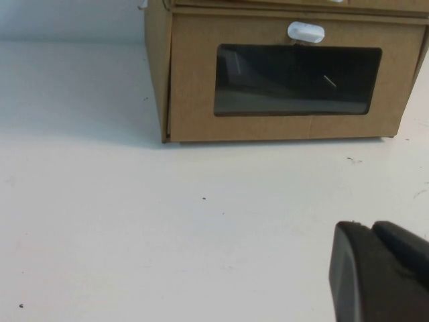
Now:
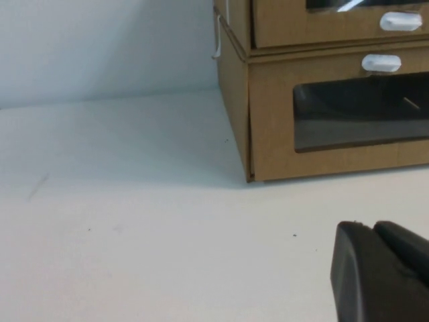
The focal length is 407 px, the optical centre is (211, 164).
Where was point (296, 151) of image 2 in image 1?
[215, 114]
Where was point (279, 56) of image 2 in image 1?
[205, 9]
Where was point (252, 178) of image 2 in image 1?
[168, 138]
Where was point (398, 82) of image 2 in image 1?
[320, 54]
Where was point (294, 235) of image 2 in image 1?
[203, 198]
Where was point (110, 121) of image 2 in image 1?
[16, 64]
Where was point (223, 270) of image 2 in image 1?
[126, 230]
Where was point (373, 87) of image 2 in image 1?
[295, 57]
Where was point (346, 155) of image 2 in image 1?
[264, 124]
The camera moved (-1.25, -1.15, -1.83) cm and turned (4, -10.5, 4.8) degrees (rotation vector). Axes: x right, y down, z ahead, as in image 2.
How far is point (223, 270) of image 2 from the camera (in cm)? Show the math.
Same point in image 1: (126, 230)
Lens distortion: small
Corrected for the turn = (126, 230) rotated by (-4, 10.5, -4.8) degrees = (208, 262)
Parallax in x = 208 - 223 = -15 px
Pixels from centre = 208 - 211 = -3 px
Depth = (focal length * move right - pixels from centre * move ahead) / parallax = (407 * (-1.25) - (-3) * (-1.83)) / (-15) = (-508.75 - 5.49) / (-15) = -514.24 / (-15) = 34.3 cm
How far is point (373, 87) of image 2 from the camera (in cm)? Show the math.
Same point in image 1: (295, 57)
Lens distortion: small
Corrected for the turn = (295, 57) rotated by (-4, 10.5, -4.8) degrees = (366, 72)
Parallax in y = 72 - 87 = -15 px
Pixels from centre = 72 - 164 = -92 px
Depth = (focal length * move down - pixels from centre * move ahead) / parallax = (407 * (-1.15) - (-92) * (-1.83)) / (-15) = (-468.05 - 168.36) / (-15) = -636.41 / (-15) = 42.4 cm
